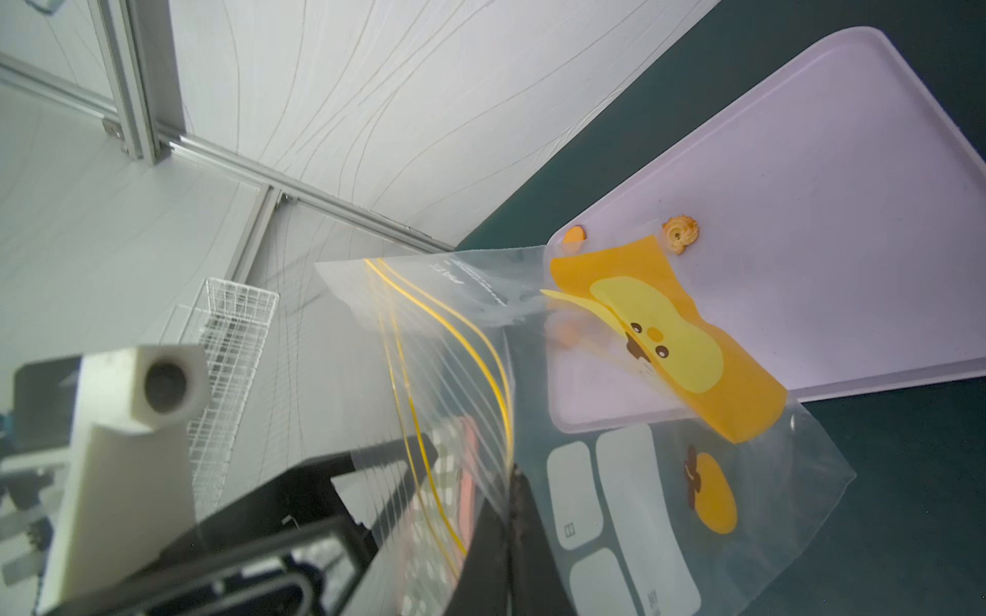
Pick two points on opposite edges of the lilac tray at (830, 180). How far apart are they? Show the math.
Physical size ≈ 27.9 cm
Edge pixels: (707, 122), (902, 386)
Size in the image = √((902 - 707)² + (386 - 122)²) = 328 px
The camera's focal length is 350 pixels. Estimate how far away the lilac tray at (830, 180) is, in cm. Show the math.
Depth = focal length · physical size / size in the image = 350 · 27.9 / 328 = 29.8 cm
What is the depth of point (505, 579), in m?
0.065
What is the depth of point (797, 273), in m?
0.275
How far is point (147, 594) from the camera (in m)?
0.083
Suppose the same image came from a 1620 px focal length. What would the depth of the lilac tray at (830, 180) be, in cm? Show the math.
Depth = focal length · physical size / size in the image = 1620 · 27.9 / 328 = 137.8 cm
